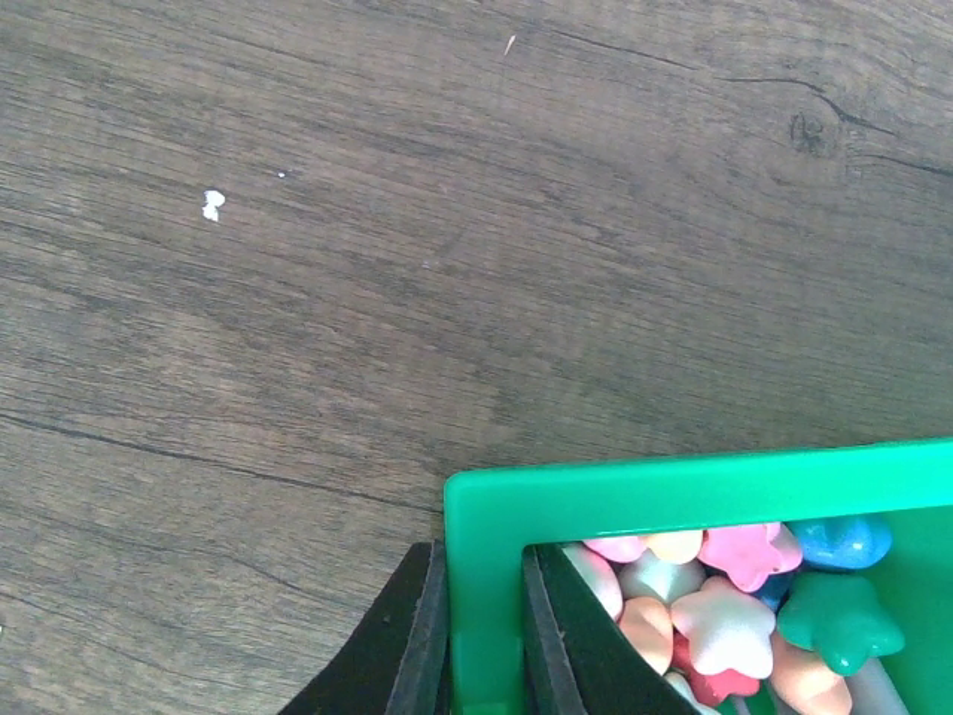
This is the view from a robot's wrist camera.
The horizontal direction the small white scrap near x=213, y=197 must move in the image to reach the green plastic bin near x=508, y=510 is right.
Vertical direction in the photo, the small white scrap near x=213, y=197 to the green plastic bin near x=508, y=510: down.
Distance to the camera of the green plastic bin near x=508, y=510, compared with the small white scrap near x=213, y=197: closer.
